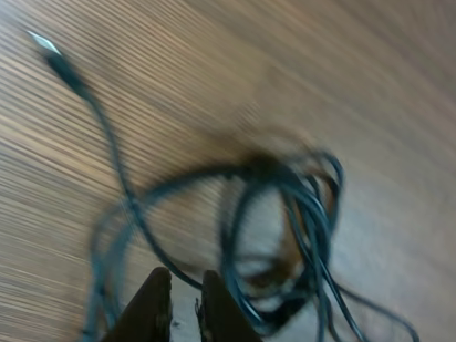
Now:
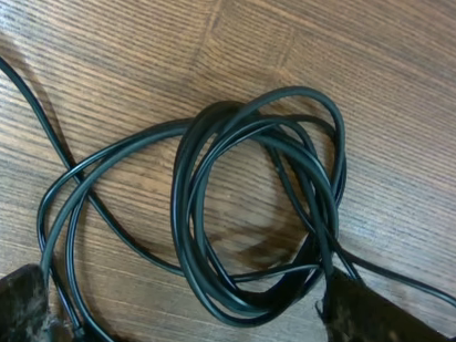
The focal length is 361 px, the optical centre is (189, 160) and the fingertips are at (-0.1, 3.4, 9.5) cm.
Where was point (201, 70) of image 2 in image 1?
[243, 125]
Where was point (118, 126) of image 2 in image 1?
[169, 162]
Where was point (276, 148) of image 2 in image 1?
[294, 196]
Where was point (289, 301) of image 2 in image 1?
[286, 318]
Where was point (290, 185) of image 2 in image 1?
[296, 224]
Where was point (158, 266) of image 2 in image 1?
[185, 281]
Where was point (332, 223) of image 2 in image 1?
[327, 257]
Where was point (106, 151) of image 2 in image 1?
[161, 184]
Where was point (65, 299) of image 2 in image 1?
[107, 307]
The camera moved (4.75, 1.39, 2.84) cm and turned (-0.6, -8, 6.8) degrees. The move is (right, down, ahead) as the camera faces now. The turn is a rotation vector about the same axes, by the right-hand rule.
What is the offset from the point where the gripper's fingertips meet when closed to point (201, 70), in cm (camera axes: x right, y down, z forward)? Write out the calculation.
In image 1: (243, 125)
Lens distortion: small
Without the rotation = (243, 125) rotated by (0.6, 8, -6.8) degrees = (291, 111)
Disparity in x = 291 - 201 = 90 px
Pixels from centre = 291 - 189 = 102 px
Depth = (focal length * move right - pixels from centre * move ahead) / disparity = (361 * 4.75 - 102 * 2.84) / 90 = (1714.75 - 289.68) / 90 = 1425.07 / 90 = 15.8 cm
Right of the camera = (x - centre x) * depth / focal length = (201 - 189) * 15.8 / 361 = 0.5 cm
Down from the camera = (y - centre y) * depth / focal length = (70 - 160) * 15.8 / 361 = -3.9 cm
From the fingertips = (right, down, depth) - fingertips = (0.5, -3.9, 15.8) - (-0.1, 3.4, 9.5) = (0.6, -7.3, 6.3) cm
If I closed now, would that point be between the fingertips? no
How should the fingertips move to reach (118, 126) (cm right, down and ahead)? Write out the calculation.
In image 1: (169, 162)
Lens distortion: small
Without the rotation = (169, 162) rotated by (0.6, 8, -6.8) degrees = (220, 158)
Disparity in x = 220 - 118 = 102 px
Pixels from centre = 220 - 189 = 31 px
Depth = (focal length * move right - pixels from centre * move ahead) / disparity = (361 * 4.75 - 31 * 2.84) / 102 = (1714.75 - 88.04) / 102 = 1626.71 / 102 = 15.9 cm
Right of the camera = (x - centre x) * depth / focal length = (118 - 189) * 15.9 / 361 = -3.1 cm
Down from the camera = (y - centre y) * depth / focal length = (126 - 160) * 15.9 / 361 = -1.5 cm
From the fingertips = (right, down, depth) - fingertips = (-3.1, -1.5, 15.9) - (-0.1, 3.4, 9.5) = (-3.0, -4.9, 6.4) cm
If I closed now, would that point be between the fingertips? no
